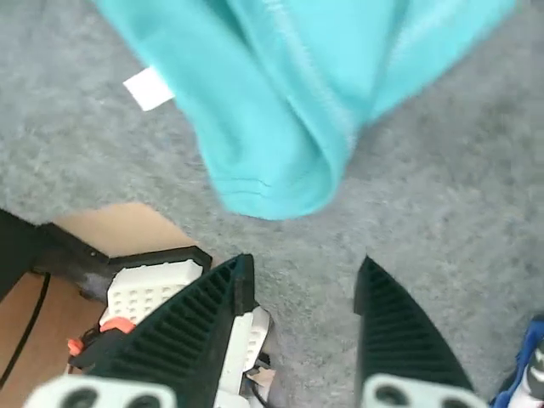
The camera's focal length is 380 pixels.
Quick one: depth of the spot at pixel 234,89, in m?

0.16

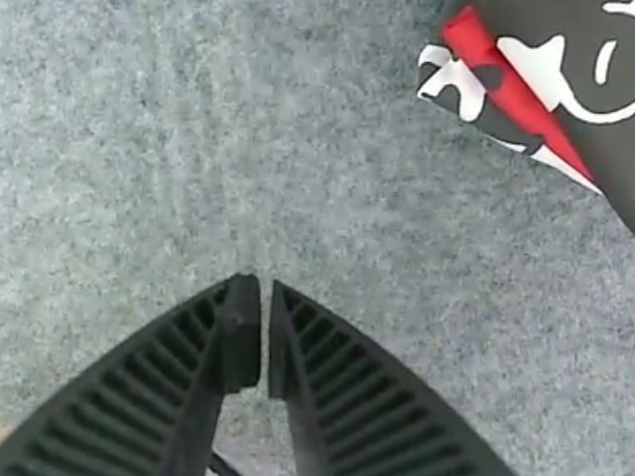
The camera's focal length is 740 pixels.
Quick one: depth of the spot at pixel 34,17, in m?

0.22

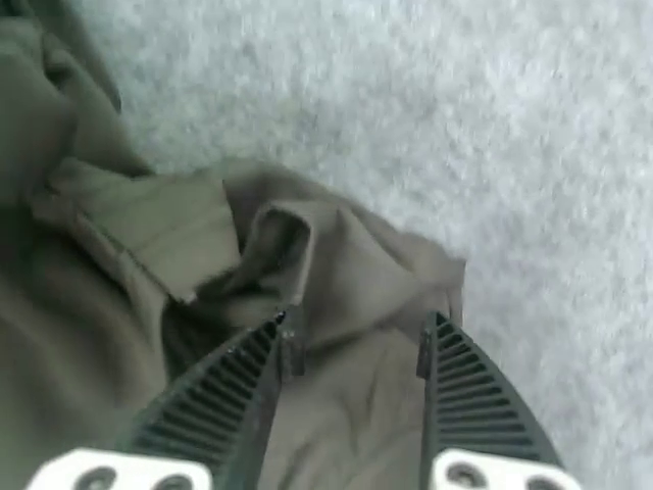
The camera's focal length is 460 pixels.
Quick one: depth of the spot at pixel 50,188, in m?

0.13

